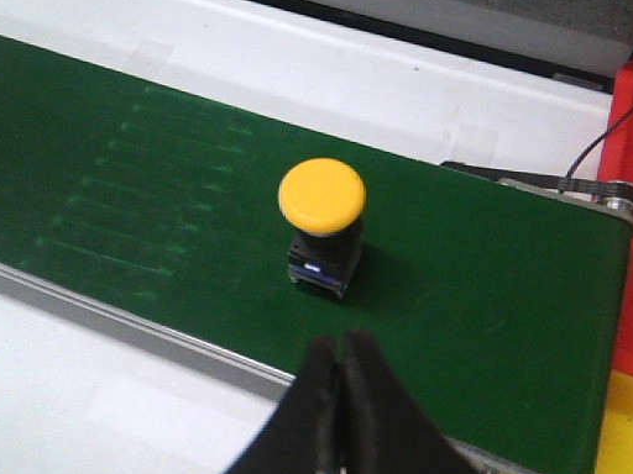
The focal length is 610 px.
[request] Tell me the coordinates of the yellow button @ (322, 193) in the camera's frame of reference, where the axes are x right, y down, z forward, in mm.
[reply] (-6, -10, 264)
